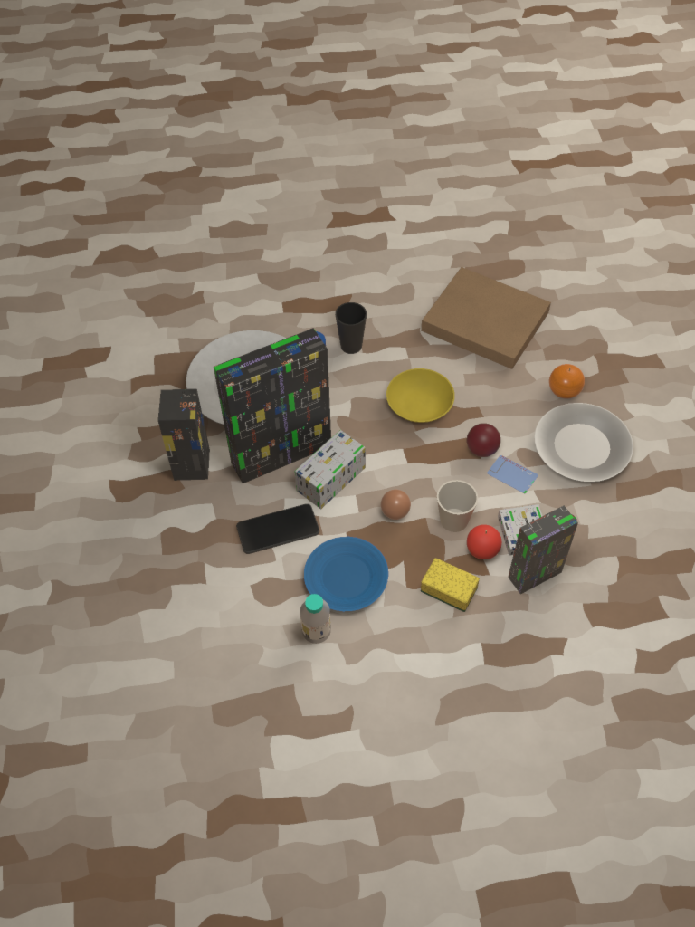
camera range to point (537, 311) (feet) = 7.1
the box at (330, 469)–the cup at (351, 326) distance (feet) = 1.1
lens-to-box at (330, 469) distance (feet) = 6.3
